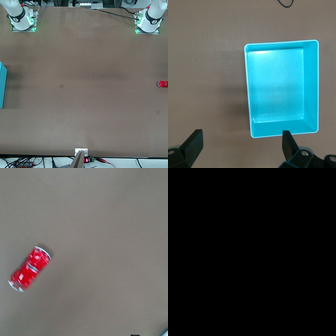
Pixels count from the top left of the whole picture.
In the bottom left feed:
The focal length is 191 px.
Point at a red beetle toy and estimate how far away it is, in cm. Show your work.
Location: (30, 269)
Edges: (14, 289), (45, 250)
Size in pixels = √((45 - 14)² + (289 - 250)²) = 50 px
Physical size ≈ 11.7 cm
Distance from the camera = focal length × physical size / size in pixels = 191 × 11.7 / 50 = 44.7 cm
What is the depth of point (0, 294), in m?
0.46
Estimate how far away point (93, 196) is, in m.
0.42
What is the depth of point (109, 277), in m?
0.49
